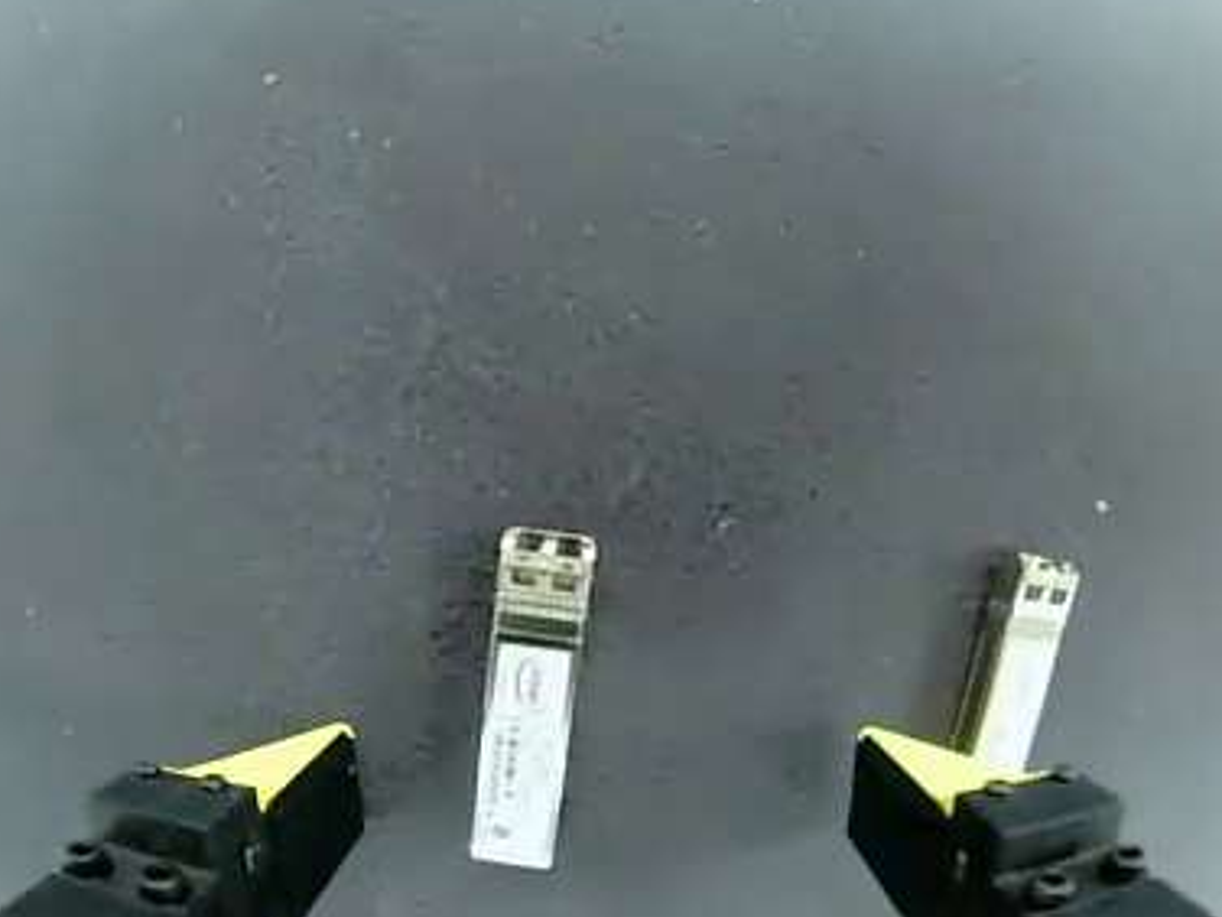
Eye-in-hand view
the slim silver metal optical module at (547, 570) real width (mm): 13
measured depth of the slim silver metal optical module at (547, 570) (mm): 99
